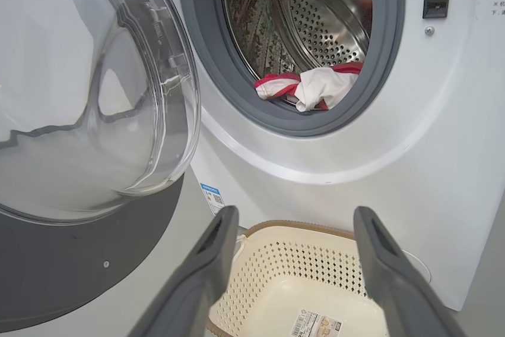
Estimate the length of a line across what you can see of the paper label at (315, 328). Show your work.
Actual size: about 8.3 cm
Edge pixels: (295, 321), (338, 336)
Size in pixels = sqrt((338 - 295)^2 + (336 - 321)^2) = 46 px
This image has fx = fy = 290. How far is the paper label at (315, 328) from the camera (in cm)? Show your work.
Distance = focal length * actual size / size in pixels = 290 * 8.3 / 46 = 52.3 cm
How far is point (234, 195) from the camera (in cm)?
61.6
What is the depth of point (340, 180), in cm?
44.8
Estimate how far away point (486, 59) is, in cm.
25.8
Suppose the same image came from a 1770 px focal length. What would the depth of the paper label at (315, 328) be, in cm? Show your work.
Distance = focal length * actual size / size in pixels = 1770 * 8.3 / 46 = 319.4 cm
